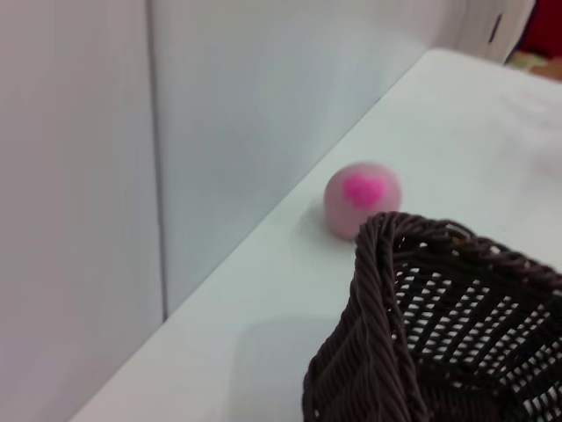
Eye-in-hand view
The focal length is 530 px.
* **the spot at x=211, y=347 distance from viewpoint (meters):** 0.37
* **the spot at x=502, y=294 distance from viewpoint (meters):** 0.31
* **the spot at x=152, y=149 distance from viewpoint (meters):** 0.28
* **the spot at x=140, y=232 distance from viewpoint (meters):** 0.31
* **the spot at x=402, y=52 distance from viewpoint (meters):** 0.65
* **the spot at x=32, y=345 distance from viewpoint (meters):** 0.27
